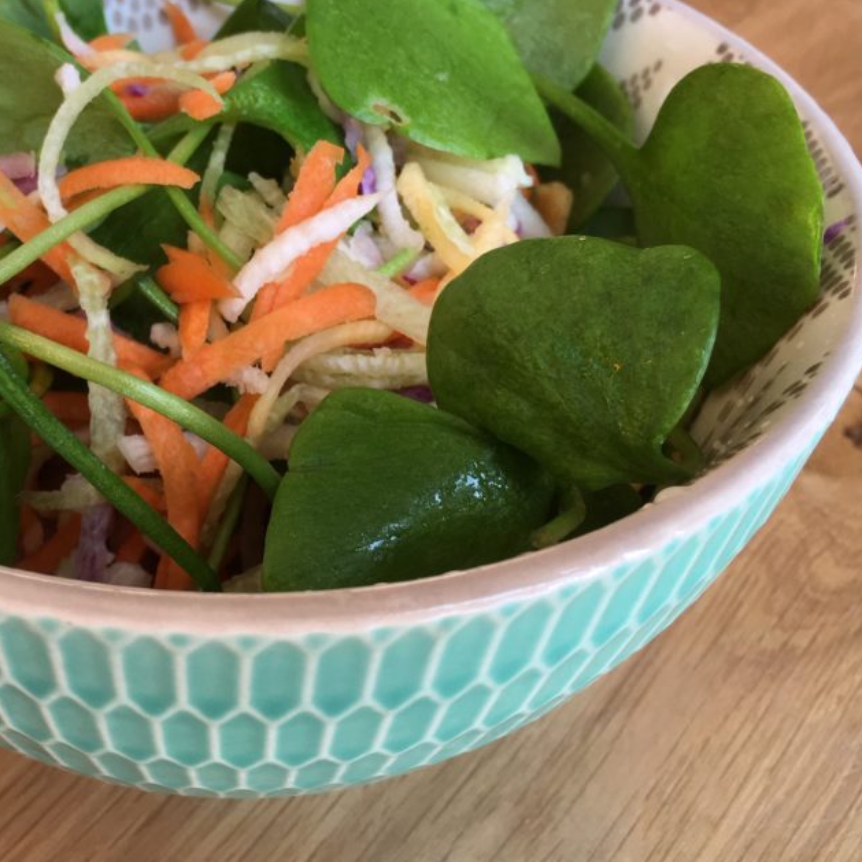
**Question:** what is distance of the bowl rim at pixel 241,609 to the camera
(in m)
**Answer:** approx. 0.186 metres

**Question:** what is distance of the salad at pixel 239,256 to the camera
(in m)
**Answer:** approx. 0.253 metres

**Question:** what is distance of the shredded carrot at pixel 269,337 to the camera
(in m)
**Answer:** approx. 0.240 metres

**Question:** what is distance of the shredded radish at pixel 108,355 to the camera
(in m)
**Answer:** approx. 0.245 metres

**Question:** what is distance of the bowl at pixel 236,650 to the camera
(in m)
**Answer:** approx. 0.187 metres

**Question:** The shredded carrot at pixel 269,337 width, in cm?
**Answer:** approx. 0.4 centimetres

